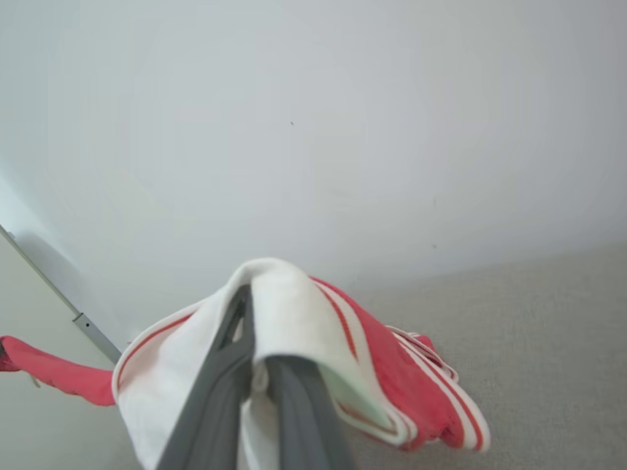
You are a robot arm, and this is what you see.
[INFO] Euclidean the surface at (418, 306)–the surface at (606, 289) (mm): 186
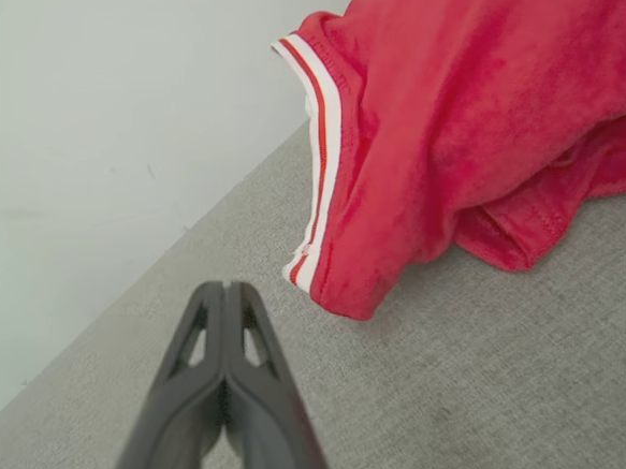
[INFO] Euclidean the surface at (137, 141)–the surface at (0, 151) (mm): 102
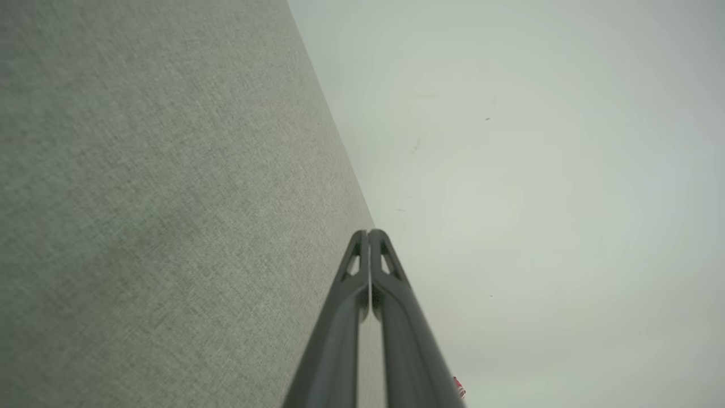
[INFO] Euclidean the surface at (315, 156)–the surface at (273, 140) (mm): 73
